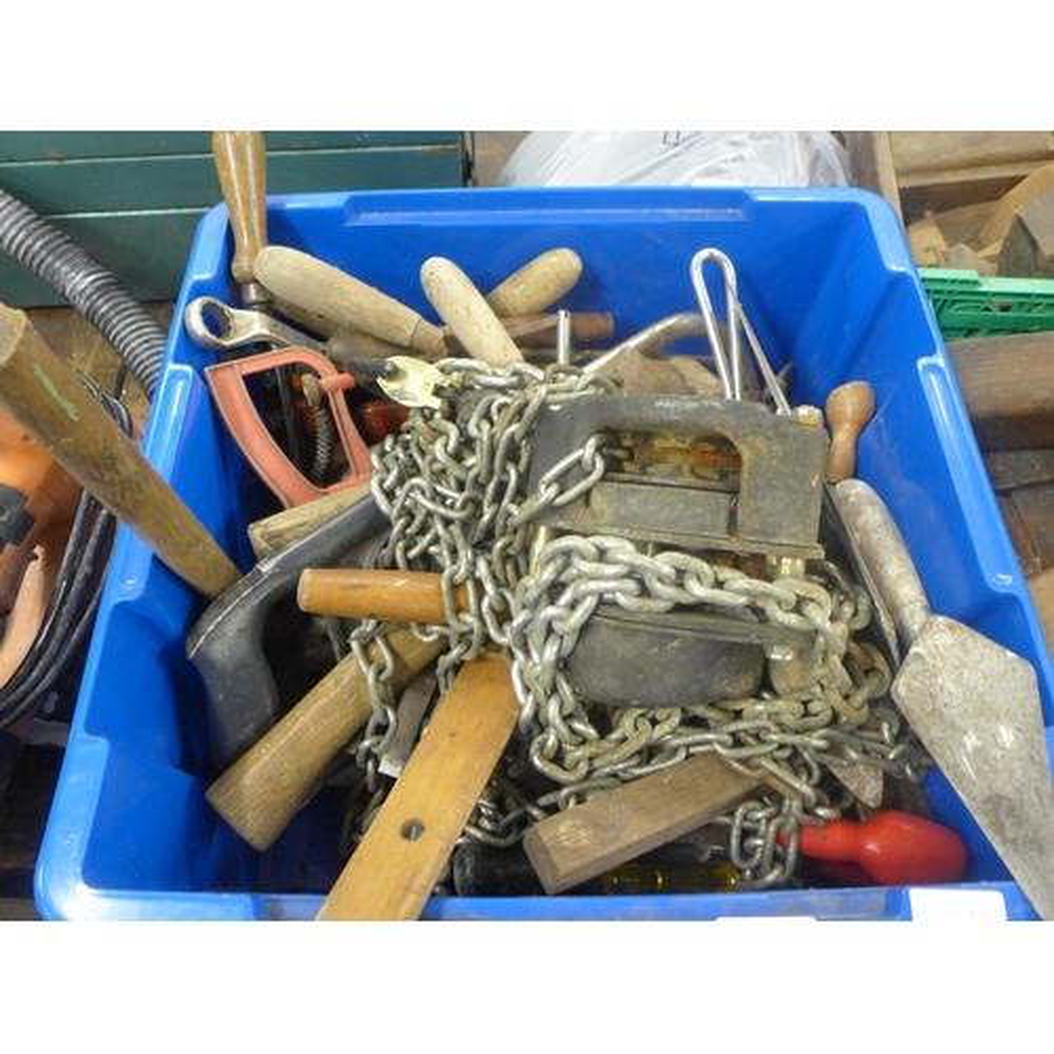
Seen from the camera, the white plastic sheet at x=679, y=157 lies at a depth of 89.3 centimeters.
